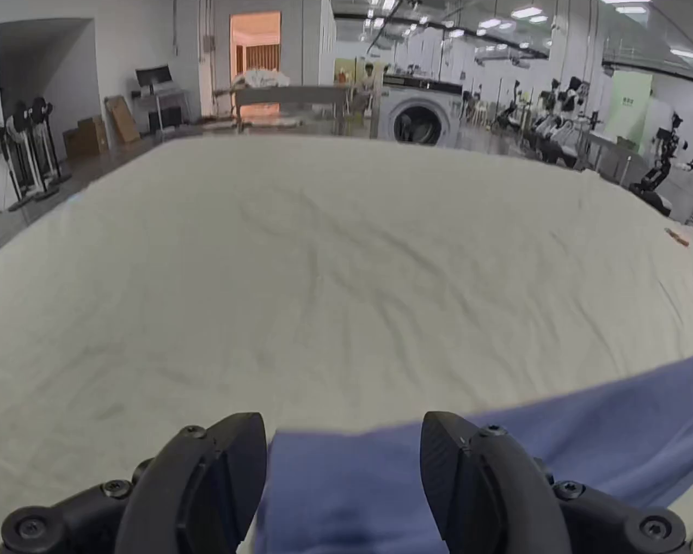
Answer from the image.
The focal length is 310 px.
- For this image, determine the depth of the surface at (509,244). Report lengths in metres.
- 0.433 metres
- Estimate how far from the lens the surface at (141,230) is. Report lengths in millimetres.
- 391 millimetres
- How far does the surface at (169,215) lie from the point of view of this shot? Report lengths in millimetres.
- 432 millimetres
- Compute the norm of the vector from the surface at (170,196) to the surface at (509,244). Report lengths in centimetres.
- 59.1 centimetres
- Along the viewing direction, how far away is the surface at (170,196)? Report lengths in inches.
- 19.7 inches
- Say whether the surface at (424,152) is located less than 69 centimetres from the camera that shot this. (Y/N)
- N
